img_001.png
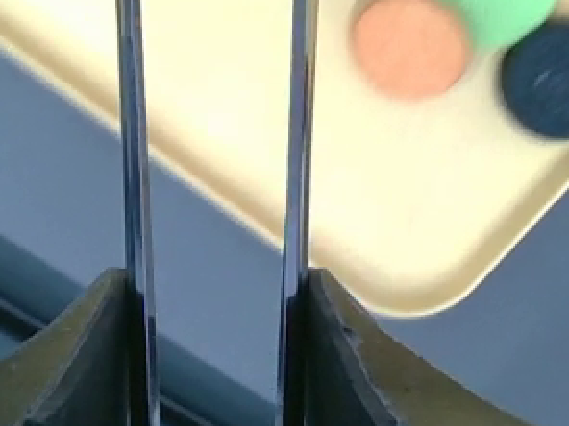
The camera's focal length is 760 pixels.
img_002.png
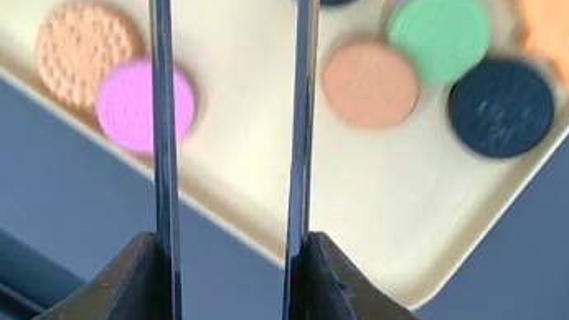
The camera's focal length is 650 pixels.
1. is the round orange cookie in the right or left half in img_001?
right
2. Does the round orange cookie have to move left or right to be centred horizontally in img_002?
right
